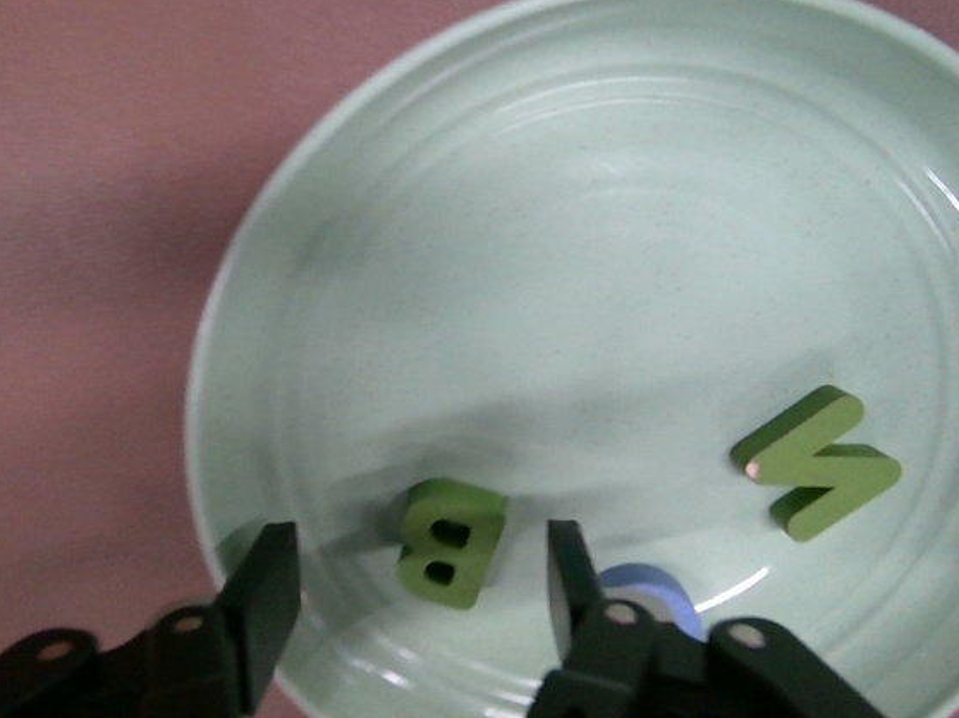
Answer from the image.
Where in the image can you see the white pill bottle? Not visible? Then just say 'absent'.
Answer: absent
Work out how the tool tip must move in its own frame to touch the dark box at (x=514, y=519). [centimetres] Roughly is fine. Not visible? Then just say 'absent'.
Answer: absent
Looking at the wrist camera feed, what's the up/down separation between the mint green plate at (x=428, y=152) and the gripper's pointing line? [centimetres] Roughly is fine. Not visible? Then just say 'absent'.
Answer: 10 centimetres up.
